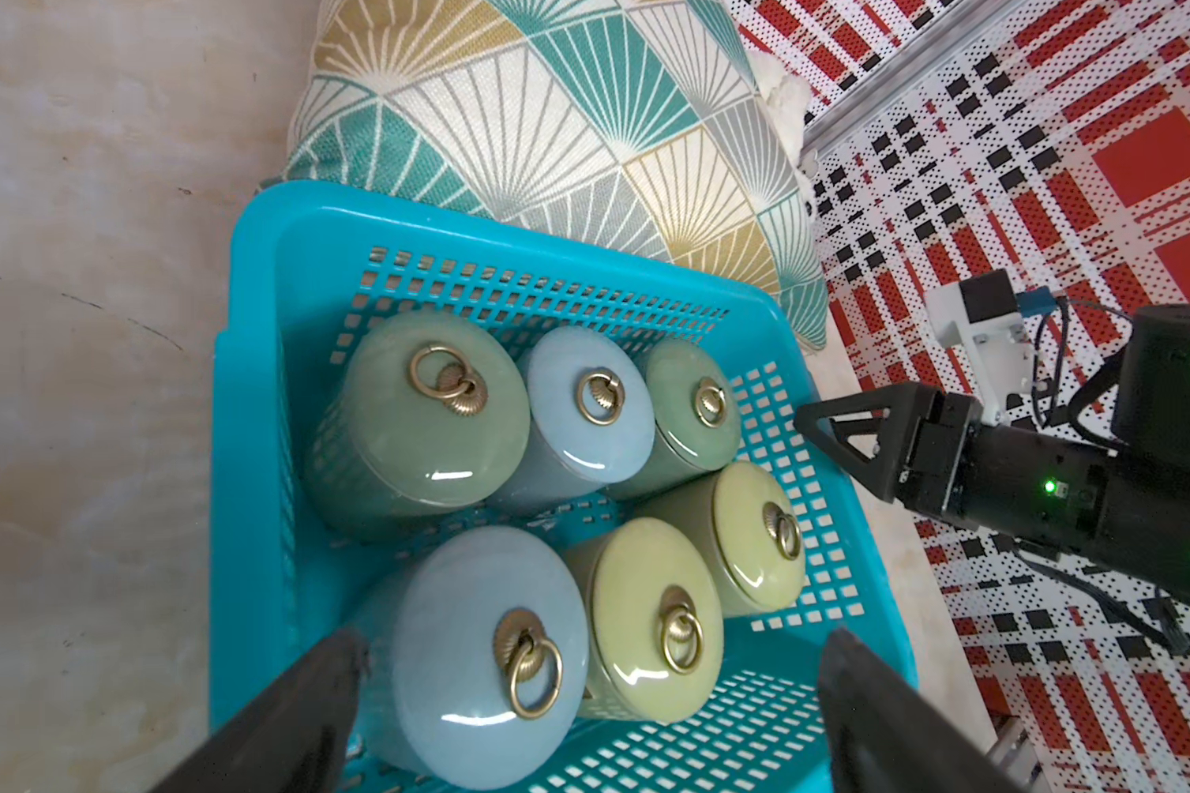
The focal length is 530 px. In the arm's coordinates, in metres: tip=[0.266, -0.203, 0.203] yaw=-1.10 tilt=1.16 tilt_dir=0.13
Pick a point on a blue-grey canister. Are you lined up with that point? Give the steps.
Blue-grey canister: pixel (450, 631)
Where the gripper would land if it went straight down: (369, 690)
Offset right in the picture ≈ 0.019 m
Offset up in the picture ≈ 0.015 m
Picture right, in the arm's axes = (cos(yaw), sin(yaw)) = (cos(-1.10), sin(-1.10)) = (0.454, -0.891)
Picture up, in the arm's axes = (-sin(yaw), cos(yaw)) = (0.891, 0.454)
Move = offset right × picture right + offset up × picture up = 0.019 × (0.454, -0.891) + 0.015 × (0.891, 0.454) = (0.022, -0.010) m
Target = tip + move = (0.266, -0.203) + (0.022, -0.010) = (0.288, -0.213) m
Distance to move = √(0.022² + (-0.010)²) = 0.024 m
Lined up (within 0.02 m)? 0.024 ≥ 0.02, so no
